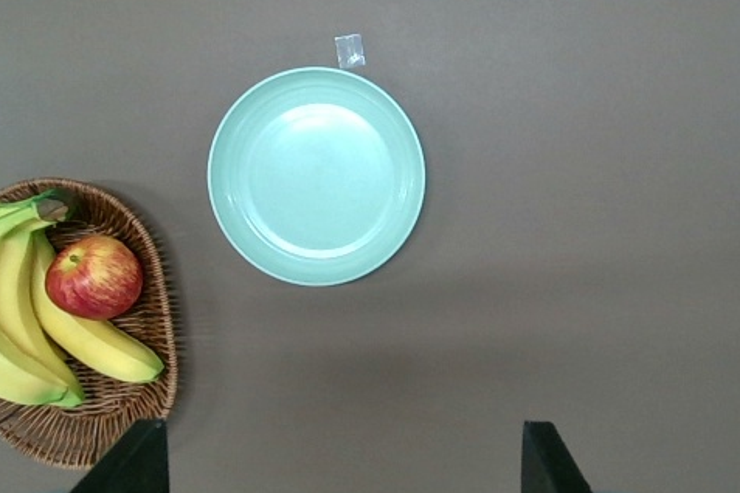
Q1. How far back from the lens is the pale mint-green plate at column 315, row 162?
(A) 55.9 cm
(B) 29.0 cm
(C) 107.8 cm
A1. A

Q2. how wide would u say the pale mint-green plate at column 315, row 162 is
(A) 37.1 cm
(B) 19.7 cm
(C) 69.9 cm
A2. B

